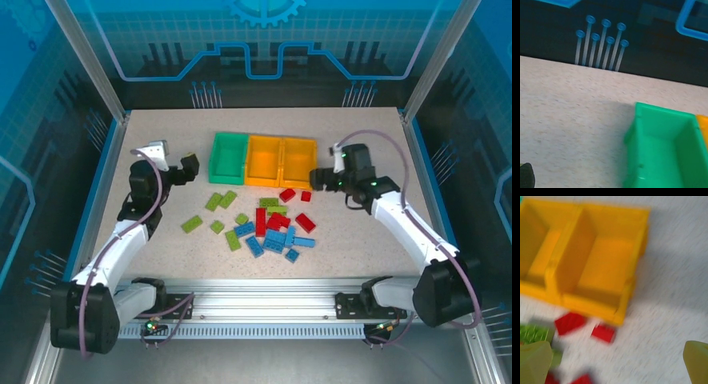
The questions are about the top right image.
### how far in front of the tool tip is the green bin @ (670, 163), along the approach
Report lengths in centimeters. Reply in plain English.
20.8 cm in the pointing direction.

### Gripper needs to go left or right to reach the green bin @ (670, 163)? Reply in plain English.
Going by the photo, right.

